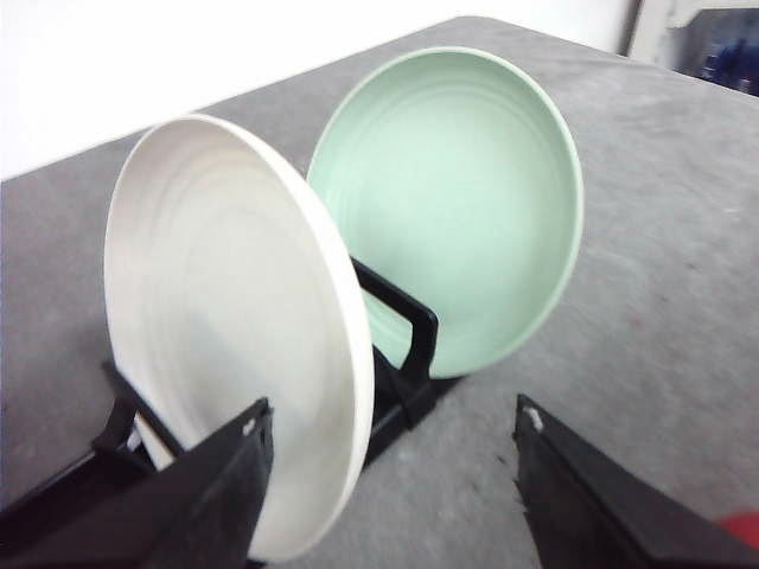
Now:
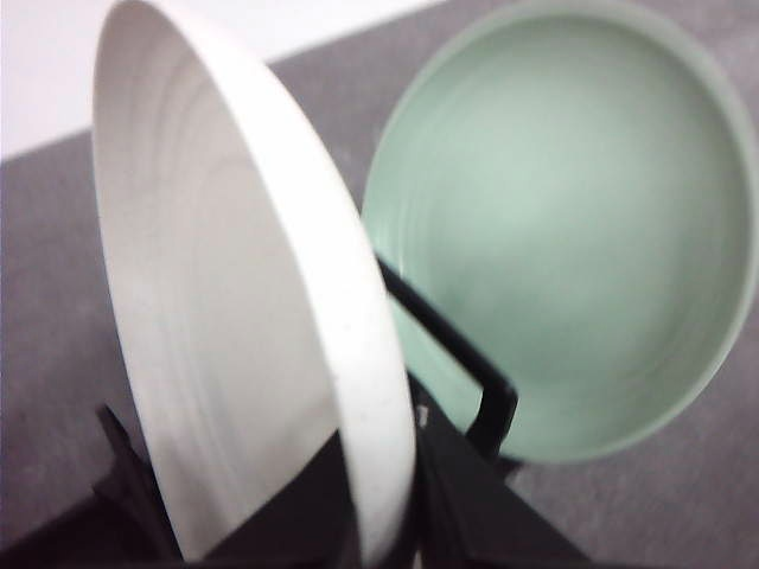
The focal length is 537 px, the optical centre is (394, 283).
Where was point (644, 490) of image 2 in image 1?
[535, 401]
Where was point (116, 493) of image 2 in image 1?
[112, 443]
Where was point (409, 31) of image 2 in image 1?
[321, 82]
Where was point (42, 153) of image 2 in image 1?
out of view
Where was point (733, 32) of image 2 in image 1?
[581, 78]
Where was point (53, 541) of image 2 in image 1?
[53, 495]
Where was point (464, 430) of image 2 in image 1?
[399, 366]
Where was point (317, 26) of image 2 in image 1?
[239, 79]
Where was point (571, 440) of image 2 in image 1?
[476, 357]
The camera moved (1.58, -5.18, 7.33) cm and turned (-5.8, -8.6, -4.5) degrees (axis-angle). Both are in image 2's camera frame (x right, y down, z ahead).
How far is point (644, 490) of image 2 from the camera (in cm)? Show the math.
Same point in image 1: (535, 401)
Lens distortion: small
With the camera's turn undone = (535, 401) rotated by (5.8, 8.6, 4.5) degrees = (614, 364)
Parallax in y = 364 - 490 = -126 px
Pixels from centre = 364 - 283 = 81 px
Depth = (focal length * move down - pixels from centre * move ahead) / parallax = (537 * (-5.18) - 81 * 7.33) / (-126) = (-2781.66 - 593.73) / (-126) = -3375.39 / (-126) = 26.8 cm
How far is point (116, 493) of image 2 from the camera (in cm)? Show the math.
Same point in image 1: (112, 443)
Lens distortion: small
With the camera's turn undone = (112, 443) rotated by (5.8, 8.6, 4.5) degrees = (204, 360)
Parallax in y = 360 - 493 = -133 px
Pixels from centre = 360 - 283 = 77 px
Depth = (focal length * move down - pixels from centre * move ahead) / parallax = (537 * (-5.18) - 77 * 7.33) / (-133) = (-2781.66 - 564.41) / (-133) = -3346.07 / (-133) = 25.2 cm
